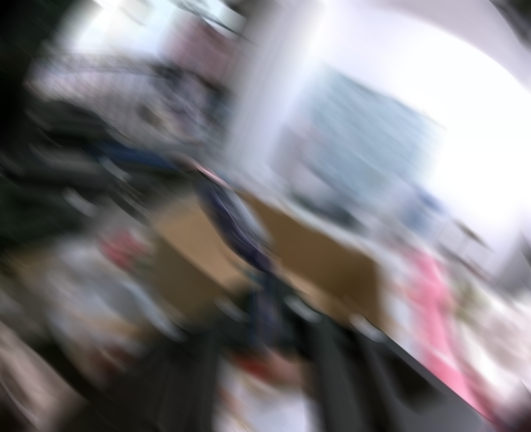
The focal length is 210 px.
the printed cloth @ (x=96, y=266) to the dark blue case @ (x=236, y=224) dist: 25.5cm
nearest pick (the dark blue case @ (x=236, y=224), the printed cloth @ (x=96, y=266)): The dark blue case
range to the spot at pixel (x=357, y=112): 166.4cm
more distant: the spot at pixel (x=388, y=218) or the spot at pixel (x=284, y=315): The spot at pixel (x=388, y=218)
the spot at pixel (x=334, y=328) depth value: 6.3cm
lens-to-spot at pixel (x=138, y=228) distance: 31.8cm
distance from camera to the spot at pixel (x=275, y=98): 157.2cm
